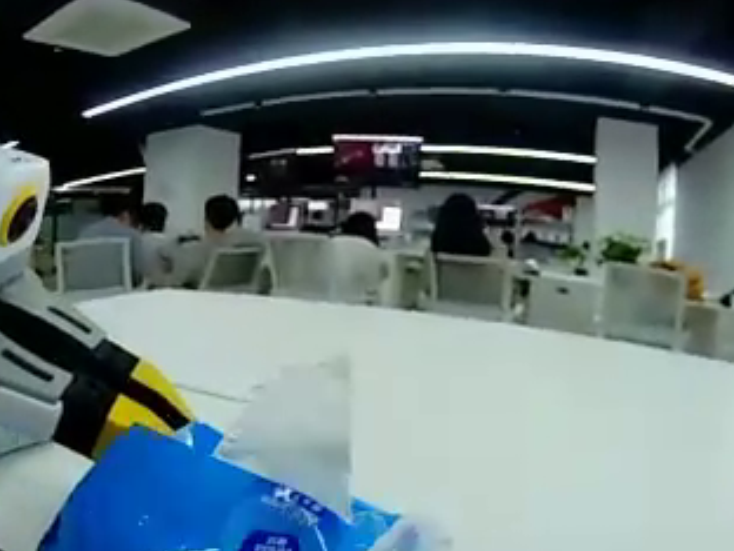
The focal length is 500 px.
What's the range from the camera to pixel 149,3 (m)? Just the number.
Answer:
2.85
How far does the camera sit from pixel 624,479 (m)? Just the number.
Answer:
0.29
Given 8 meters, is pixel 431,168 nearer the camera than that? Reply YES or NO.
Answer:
YES
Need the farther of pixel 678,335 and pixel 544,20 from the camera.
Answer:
pixel 544,20
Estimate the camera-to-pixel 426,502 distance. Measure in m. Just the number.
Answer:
0.26
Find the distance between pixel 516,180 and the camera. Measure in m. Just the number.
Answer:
5.25
